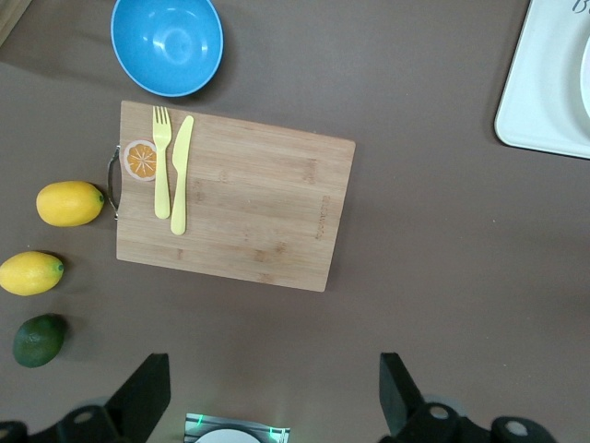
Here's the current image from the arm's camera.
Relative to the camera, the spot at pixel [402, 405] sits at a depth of 11.5 cm.
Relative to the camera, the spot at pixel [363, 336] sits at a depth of 60.3 cm.
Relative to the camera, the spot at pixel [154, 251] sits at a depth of 54.8 cm.
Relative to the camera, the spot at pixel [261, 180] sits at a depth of 51.6 cm.
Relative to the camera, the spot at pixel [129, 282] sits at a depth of 57.5 cm.
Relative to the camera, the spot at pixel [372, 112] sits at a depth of 50.5 cm.
